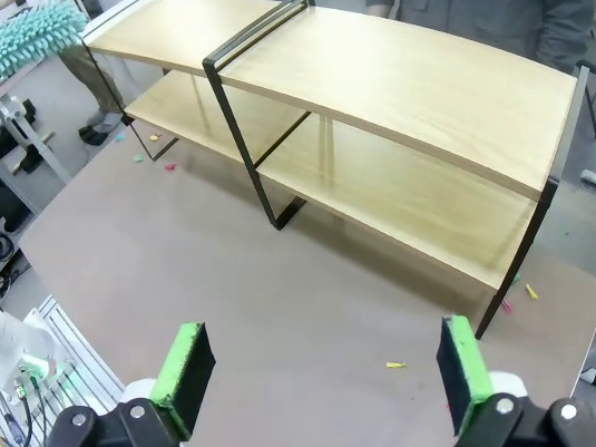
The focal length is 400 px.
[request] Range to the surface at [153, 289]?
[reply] Measured from the camera, the surface at [153, 289] is 0.720 metres away.
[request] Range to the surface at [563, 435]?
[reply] Measured from the camera, the surface at [563, 435] is 0.066 metres away.
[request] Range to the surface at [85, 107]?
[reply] Measured from the camera, the surface at [85, 107] is 2.859 metres away.
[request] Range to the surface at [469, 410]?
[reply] Measured from the camera, the surface at [469, 410] is 0.089 metres away.
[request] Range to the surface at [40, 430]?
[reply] Measured from the camera, the surface at [40, 430] is 0.709 metres away.
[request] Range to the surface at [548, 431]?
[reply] Measured from the camera, the surface at [548, 431] is 0.071 metres away.
